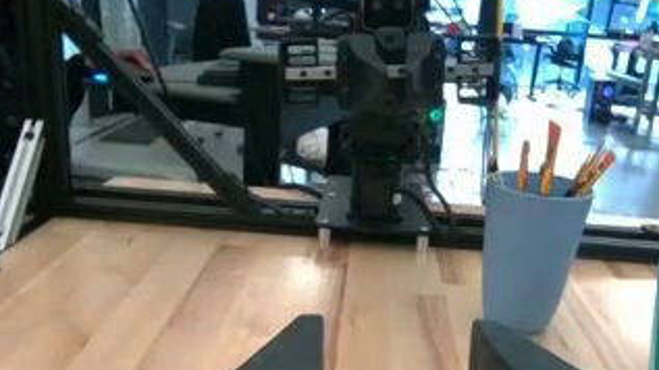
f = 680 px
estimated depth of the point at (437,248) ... 0.740 m
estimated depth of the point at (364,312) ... 0.571 m
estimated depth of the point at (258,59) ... 1.285 m
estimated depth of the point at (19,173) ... 0.699 m
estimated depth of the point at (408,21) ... 0.586 m
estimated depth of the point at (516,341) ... 0.093 m
